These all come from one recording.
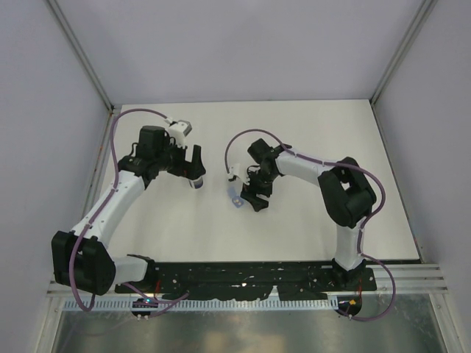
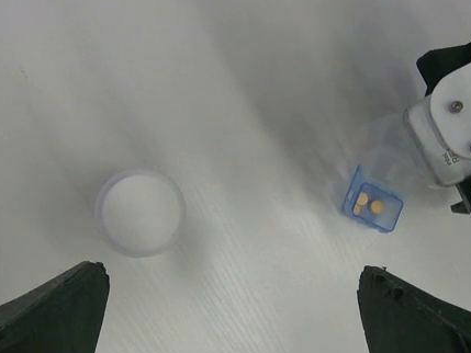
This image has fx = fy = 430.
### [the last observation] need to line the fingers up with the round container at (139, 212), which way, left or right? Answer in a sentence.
To reach the round container at (139, 212), the hand has to go left.

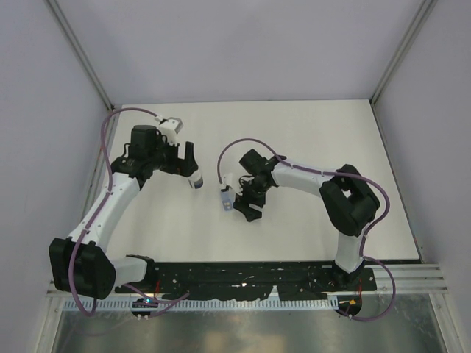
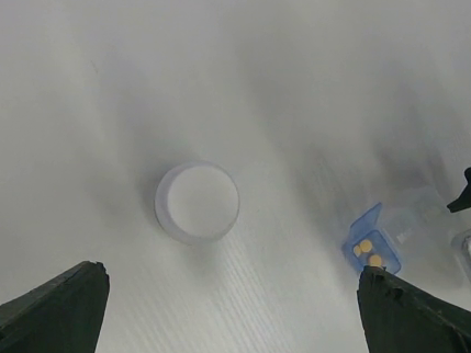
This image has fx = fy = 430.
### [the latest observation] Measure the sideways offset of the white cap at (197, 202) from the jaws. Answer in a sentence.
The left/right displacement of the white cap at (197, 202) relative to the tool tip is 1.9 cm to the left.

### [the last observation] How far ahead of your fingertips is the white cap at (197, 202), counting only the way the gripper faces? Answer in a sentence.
Only counting the approach direction, the white cap at (197, 202) is forward of the fingertip plane by 7.3 cm.

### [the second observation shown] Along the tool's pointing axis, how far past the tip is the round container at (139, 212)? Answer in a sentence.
The forward distance from the fingertips along the gripper's axis to the round container at (139, 212) is 5.9 cm.

